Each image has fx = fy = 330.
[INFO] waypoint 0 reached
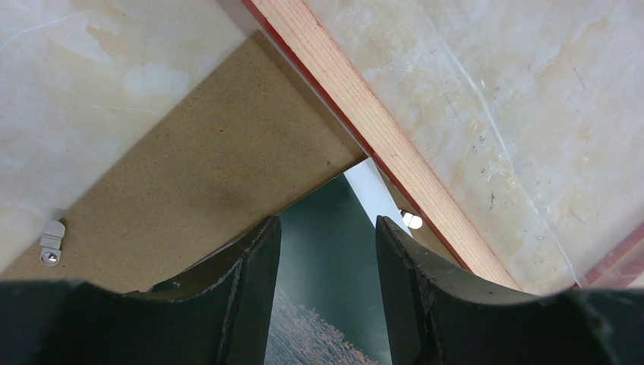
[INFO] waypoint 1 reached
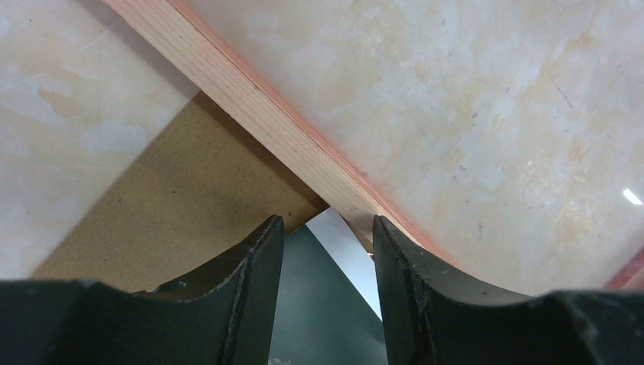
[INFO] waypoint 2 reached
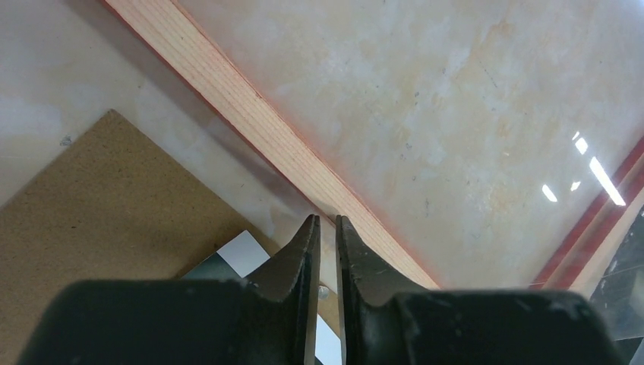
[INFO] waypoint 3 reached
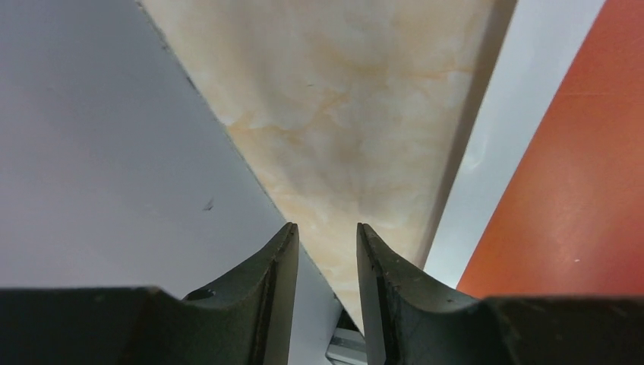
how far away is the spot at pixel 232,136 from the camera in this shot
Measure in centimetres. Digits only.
15
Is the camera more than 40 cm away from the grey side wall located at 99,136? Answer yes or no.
No
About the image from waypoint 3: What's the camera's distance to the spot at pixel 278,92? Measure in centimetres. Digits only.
13
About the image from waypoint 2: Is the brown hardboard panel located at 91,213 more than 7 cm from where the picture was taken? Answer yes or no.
Yes
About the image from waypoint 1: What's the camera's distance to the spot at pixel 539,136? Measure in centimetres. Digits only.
18
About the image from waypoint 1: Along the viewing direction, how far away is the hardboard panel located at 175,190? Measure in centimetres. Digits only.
15
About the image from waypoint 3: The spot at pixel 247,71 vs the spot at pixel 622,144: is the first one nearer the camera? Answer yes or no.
No
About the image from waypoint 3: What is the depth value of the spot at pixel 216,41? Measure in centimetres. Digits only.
12
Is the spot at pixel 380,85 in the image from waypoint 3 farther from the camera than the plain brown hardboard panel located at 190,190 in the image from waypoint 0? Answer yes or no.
No
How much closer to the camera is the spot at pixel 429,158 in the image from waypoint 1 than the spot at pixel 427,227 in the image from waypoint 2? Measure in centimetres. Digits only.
3
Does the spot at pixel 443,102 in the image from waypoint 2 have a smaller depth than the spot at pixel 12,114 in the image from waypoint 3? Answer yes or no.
No
